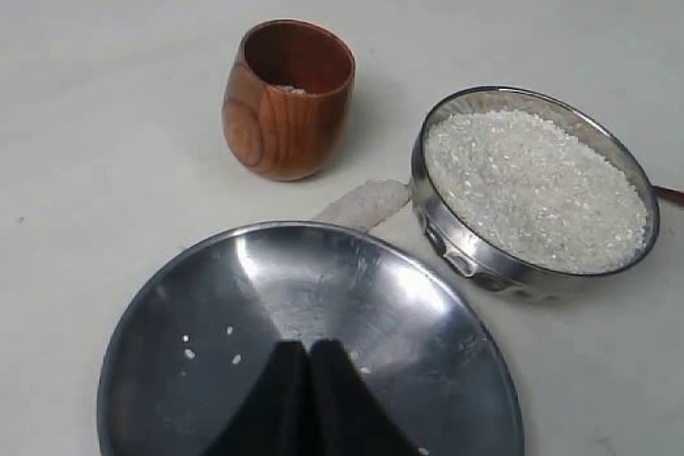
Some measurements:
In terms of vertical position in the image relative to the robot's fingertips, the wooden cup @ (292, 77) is further up.
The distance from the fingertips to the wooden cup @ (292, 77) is 31.5 cm.
